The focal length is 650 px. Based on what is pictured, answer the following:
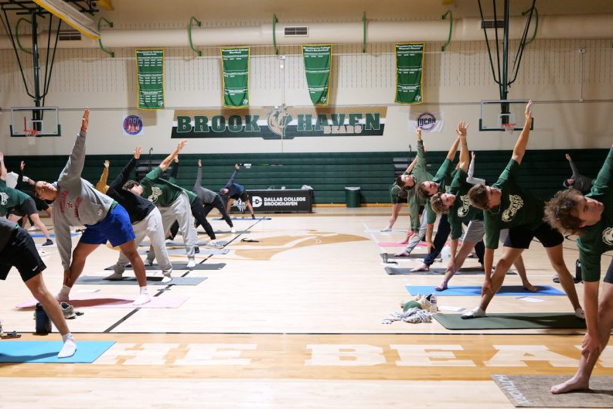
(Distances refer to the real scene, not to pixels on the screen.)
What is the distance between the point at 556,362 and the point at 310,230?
10.2 m

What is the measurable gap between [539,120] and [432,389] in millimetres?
17642

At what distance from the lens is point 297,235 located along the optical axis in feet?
45.0

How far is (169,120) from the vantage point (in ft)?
67.8

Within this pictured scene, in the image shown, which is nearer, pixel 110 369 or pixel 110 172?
pixel 110 369

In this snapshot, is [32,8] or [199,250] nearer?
[199,250]

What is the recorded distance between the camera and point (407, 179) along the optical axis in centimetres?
1007

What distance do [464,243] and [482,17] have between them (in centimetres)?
1308

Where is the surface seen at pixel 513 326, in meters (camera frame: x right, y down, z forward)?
(1.82, 1.08, 5.68)

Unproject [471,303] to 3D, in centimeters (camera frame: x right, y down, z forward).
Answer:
(175, 105, 682)

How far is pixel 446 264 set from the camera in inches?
374

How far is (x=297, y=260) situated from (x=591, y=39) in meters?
14.4

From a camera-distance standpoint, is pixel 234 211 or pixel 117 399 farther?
pixel 234 211

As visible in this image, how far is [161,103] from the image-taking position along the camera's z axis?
20.4 metres

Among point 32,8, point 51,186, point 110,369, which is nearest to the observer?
point 110,369

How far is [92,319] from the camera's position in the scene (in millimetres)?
6204

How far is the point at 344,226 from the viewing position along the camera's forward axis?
15.5 m

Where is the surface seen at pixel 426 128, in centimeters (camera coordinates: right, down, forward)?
(372, -235, 2023)

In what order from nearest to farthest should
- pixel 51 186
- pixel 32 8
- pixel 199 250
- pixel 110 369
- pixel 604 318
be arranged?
pixel 604 318 < pixel 110 369 < pixel 51 186 < pixel 199 250 < pixel 32 8

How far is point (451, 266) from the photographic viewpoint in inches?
304

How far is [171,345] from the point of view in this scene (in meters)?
5.21

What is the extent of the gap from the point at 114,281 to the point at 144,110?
42.7ft

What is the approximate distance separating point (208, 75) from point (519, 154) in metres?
16.2
